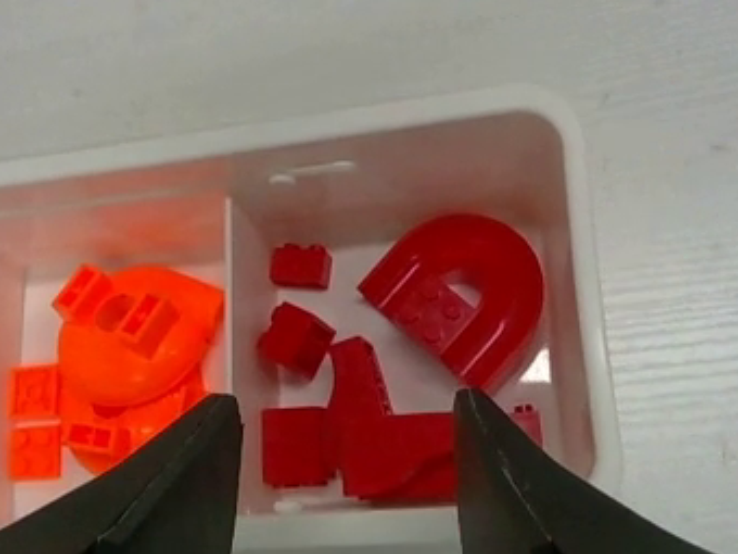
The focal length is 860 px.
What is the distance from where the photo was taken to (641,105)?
0.249 meters

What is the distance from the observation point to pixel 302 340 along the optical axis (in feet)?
0.753

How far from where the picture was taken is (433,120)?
0.196 meters

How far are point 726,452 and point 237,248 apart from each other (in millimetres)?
137

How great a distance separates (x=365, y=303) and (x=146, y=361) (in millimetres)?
64

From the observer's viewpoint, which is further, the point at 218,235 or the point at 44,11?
the point at 44,11

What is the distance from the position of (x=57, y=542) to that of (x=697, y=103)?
0.218 meters

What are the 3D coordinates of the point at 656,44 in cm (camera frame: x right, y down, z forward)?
(8.4, -6.8, 25.2)

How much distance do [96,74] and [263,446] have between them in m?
0.150

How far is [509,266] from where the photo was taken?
8.81 inches

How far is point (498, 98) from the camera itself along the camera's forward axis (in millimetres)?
195

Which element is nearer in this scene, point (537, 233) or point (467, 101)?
point (467, 101)

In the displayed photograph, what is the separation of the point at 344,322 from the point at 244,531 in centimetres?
8.1

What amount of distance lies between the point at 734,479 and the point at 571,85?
120mm

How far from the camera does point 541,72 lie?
25.9 cm

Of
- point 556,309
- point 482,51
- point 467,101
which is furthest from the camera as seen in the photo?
point 482,51

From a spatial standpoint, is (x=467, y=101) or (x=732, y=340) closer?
(x=467, y=101)

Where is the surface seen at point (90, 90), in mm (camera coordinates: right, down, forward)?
(-96, -64, 298)

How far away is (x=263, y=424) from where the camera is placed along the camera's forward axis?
0.229 m

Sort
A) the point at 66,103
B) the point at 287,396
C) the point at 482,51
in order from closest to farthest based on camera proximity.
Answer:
the point at 287,396 → the point at 482,51 → the point at 66,103

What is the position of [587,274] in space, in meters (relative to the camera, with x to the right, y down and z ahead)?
(0.045, 0.000, 0.177)

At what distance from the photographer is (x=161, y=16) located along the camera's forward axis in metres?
0.298

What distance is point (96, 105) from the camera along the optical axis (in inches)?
11.63
